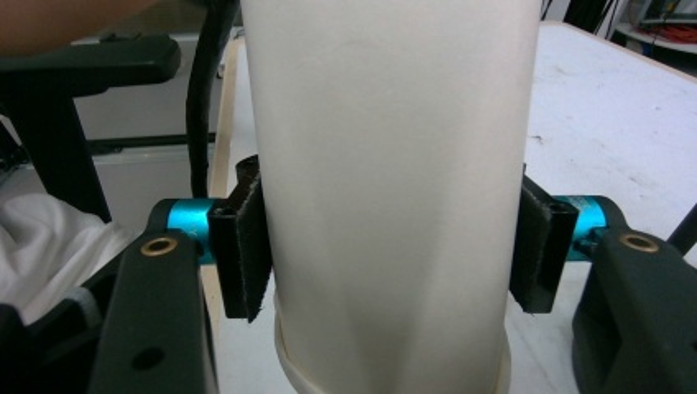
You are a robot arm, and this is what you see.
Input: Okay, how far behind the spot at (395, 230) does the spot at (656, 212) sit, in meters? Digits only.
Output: 0.166
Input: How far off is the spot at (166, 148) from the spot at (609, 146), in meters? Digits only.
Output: 1.697
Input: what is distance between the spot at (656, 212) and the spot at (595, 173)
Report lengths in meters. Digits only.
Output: 0.047
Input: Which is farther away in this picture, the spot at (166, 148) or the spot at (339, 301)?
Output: spot at (166, 148)
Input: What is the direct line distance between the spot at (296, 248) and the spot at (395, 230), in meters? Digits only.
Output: 0.023
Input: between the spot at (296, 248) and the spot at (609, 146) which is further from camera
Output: spot at (609, 146)
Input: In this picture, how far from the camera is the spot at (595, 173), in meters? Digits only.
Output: 0.269
